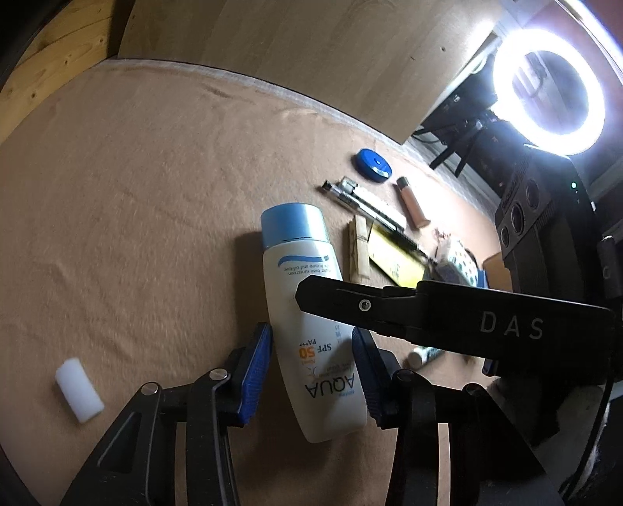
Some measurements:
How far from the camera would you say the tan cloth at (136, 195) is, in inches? 5.1
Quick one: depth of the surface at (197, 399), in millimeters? 63
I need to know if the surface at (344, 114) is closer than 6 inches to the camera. No.
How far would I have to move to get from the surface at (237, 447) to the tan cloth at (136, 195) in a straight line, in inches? 6.8
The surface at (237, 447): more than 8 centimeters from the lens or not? Yes.
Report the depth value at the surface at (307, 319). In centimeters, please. 12.3
